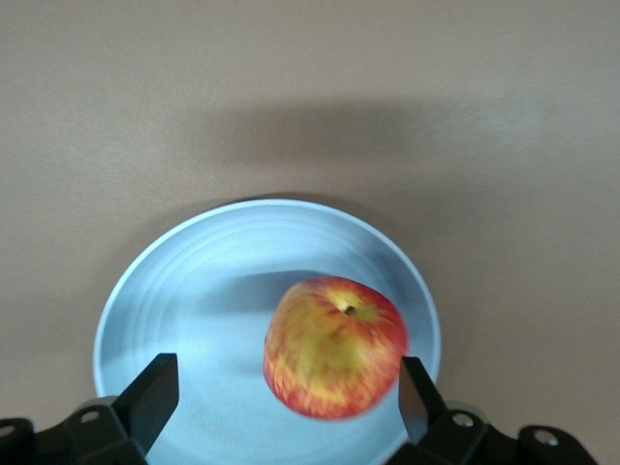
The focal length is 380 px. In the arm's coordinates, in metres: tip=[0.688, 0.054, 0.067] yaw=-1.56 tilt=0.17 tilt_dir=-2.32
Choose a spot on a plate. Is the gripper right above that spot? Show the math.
Plate: at (174, 292)
Spot straight below the gripper: (289, 378)
Gap right in the picture ~ -0.061 m
Gap up in the picture ~ 0.022 m
Picture right, in the arm's axes = (cos(yaw), sin(yaw)) = (cos(-1.56), sin(-1.56)) = (0.011, -1.000)
Picture up, in the arm's axes = (-sin(yaw), cos(yaw)) = (1.000, 0.011)
Move = gap right * picture right + gap up * picture up = -0.061 * (0.011, -1.000) + 0.022 * (1.000, 0.011) = (0.021, 0.061) m
Goal = tip + move = (0.688, 0.054) + (0.021, 0.061) = (0.709, 0.115) m
Length of the move = sqrt(0.021**2 + 0.061**2) = 0.065 m
Lined up (within 0.02 m)? 0.065 >= 0.02, so no
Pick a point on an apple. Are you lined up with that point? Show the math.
Apple: at (334, 345)
Spot straight below the gripper: (289, 378)
Gap right in the picture ~ 0.019 m
Gap up in the picture ~ 0.016 m
Picture right, in the arm's axes = (cos(yaw), sin(yaw)) = (cos(-1.56), sin(-1.56)) = (0.011, -1.000)
Picture up, in the arm's axes = (-sin(yaw), cos(yaw)) = (1.000, 0.011)
Move = gap right * picture right + gap up * picture up = 0.019 * (0.011, -1.000) + 0.016 * (1.000, 0.011) = (0.016, -0.019) m
Goal = tip + move = (0.688, 0.054) + (0.016, -0.019) = (0.704, 0.035) m
Length of the move = sqrt(0.016**2 + (-0.019)**2) = 0.025 m
Lined up (within 0.02 m)? 0.025 >= 0.02, so no
